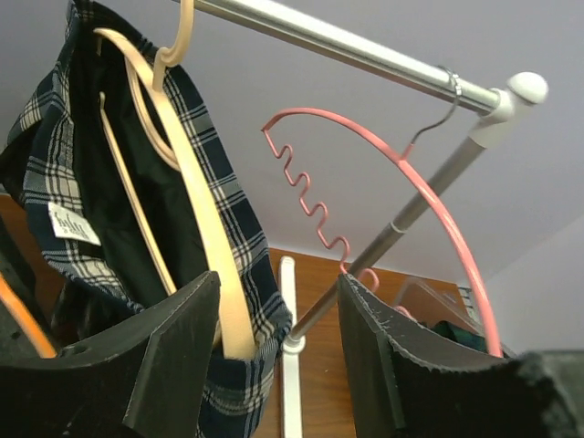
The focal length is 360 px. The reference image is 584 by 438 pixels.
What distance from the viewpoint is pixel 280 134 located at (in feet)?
2.010

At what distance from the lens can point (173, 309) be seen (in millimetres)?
99

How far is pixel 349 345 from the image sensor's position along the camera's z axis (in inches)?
4.57

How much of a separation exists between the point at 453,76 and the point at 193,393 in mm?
269

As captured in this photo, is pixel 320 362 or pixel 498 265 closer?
pixel 320 362

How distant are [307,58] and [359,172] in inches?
9.62

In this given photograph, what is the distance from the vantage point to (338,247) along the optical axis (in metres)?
0.849

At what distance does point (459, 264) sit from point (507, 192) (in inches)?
10.13

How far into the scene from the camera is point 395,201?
0.744 m

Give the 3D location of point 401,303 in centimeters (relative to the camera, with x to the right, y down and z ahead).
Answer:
(23.6, 18.4, 80.4)

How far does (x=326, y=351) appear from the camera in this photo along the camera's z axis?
70.3 centimetres

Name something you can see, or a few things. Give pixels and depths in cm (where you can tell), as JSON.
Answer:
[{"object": "pink wavy-edged hanger", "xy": [429, 192]}, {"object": "silver rail", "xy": [347, 46], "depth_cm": 23.0}, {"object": "navy-and-white plaid skirt", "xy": [82, 182]}, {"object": "beige wooden hanger", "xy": [200, 218]}]

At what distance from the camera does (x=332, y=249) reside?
0.852m

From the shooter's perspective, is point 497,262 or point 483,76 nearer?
point 483,76

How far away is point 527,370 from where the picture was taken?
0.035 m

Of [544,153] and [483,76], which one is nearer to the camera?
[483,76]

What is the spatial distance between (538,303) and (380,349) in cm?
96.1

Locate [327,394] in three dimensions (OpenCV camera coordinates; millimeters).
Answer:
(53, 316, 647)
